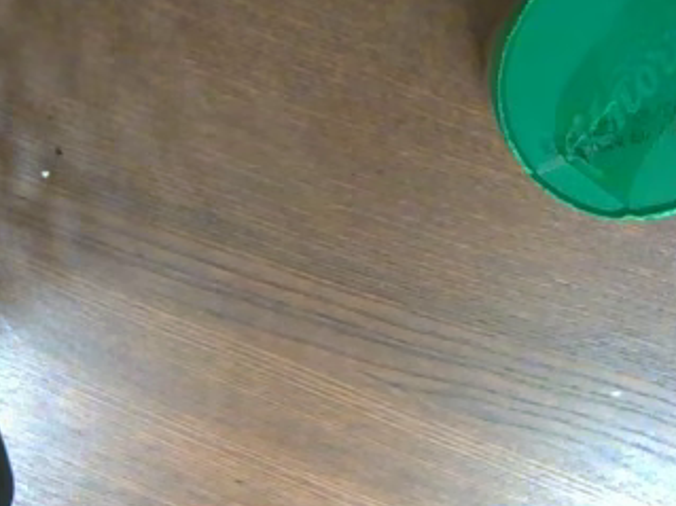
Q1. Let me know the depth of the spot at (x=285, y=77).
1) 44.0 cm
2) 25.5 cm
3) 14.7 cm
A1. 2

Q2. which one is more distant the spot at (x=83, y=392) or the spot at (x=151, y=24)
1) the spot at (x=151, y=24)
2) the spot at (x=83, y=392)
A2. 2

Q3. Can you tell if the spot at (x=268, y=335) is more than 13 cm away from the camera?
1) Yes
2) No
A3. 1

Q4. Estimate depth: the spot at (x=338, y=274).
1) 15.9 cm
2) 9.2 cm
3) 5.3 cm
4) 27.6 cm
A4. 4

